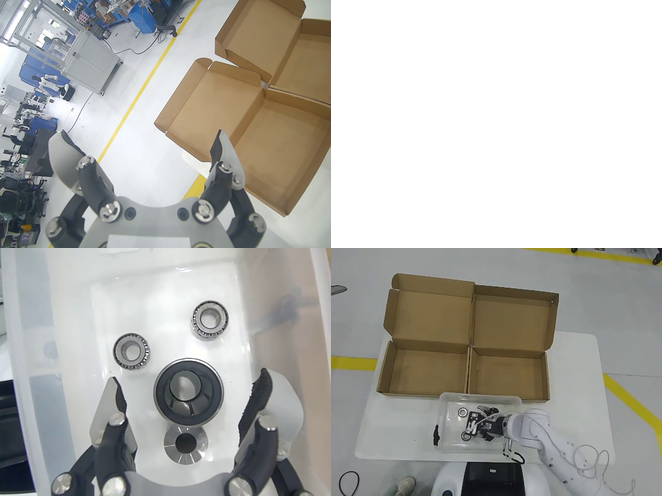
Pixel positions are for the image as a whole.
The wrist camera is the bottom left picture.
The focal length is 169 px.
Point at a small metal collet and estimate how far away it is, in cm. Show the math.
Position in the image: (185, 443)
Edge pixels: (163, 443), (207, 447)
Apparent span = √((207 - 163)² + (447 - 443)²) = 44 px
True span ≈ 3.7 cm
Depth = focal length × true span / apparent span = 169 × 3.7 / 44 = 14.2 cm
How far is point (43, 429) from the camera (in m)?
0.100
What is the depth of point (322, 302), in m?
0.094
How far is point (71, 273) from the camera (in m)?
0.170
